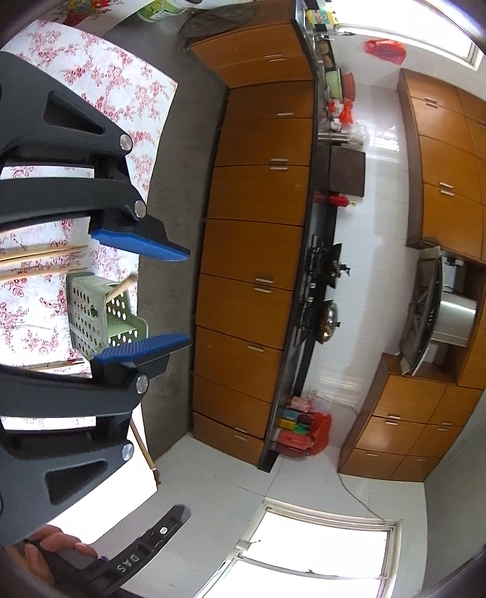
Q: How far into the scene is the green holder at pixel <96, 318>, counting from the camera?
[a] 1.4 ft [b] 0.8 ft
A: [b] 0.8 ft
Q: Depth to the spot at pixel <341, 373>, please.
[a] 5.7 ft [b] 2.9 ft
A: [a] 5.7 ft
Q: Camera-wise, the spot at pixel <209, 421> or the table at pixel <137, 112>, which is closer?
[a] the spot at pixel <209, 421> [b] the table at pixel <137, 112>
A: [b] the table at pixel <137, 112>
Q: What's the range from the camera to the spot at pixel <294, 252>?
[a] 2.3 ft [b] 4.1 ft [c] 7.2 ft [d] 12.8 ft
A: [b] 4.1 ft
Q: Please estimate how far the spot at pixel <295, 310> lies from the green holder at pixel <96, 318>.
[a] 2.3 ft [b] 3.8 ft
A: [b] 3.8 ft
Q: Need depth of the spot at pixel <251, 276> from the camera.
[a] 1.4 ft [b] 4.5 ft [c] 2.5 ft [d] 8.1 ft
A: [b] 4.5 ft
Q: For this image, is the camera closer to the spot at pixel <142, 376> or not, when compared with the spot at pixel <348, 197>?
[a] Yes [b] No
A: [a] Yes
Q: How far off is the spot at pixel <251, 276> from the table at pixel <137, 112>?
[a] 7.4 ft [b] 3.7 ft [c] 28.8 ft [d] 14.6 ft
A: [b] 3.7 ft
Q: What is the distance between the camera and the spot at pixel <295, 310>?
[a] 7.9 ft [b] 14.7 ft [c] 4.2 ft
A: [c] 4.2 ft
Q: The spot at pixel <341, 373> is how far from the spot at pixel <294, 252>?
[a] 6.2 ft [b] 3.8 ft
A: [b] 3.8 ft
